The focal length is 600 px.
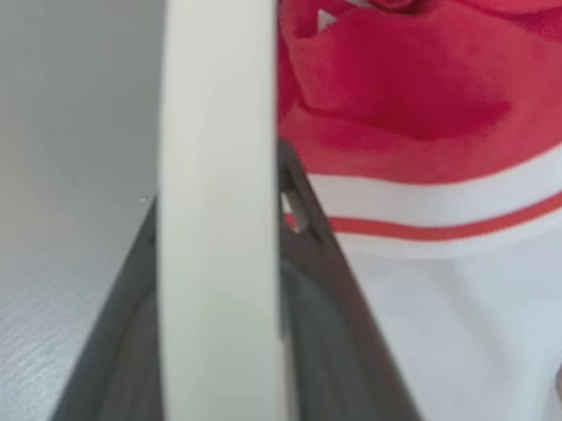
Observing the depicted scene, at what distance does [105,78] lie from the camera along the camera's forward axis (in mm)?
219

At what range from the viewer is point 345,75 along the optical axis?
0.417 ft

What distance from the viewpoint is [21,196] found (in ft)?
0.736

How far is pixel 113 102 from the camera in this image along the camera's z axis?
22.2cm

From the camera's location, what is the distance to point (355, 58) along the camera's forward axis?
0.413 ft

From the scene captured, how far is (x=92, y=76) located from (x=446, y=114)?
14.2 cm

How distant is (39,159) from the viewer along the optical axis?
222 mm

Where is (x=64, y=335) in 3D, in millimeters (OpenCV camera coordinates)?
(-88, 51, 244)

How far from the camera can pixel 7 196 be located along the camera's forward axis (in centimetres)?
22.3

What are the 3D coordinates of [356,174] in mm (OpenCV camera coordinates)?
(15, -8, 126)

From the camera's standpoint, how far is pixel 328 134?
5.03 inches

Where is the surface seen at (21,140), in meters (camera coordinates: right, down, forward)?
(-0.099, -0.026, 0.218)

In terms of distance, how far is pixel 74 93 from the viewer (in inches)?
8.58

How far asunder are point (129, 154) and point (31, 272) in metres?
0.061

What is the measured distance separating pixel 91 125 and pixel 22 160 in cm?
3.0
